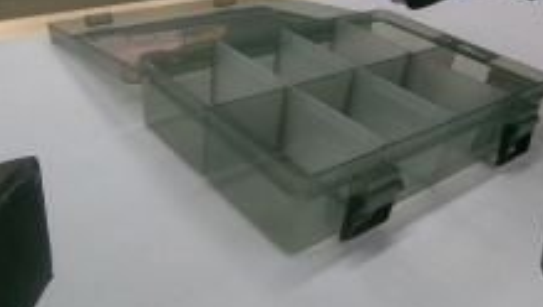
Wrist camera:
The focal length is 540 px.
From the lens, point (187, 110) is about 24.6 cm away.
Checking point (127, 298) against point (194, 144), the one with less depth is point (127, 298).
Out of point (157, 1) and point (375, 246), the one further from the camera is point (157, 1).
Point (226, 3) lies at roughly 47.8 cm from the camera.
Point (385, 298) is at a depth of 21.0 cm.
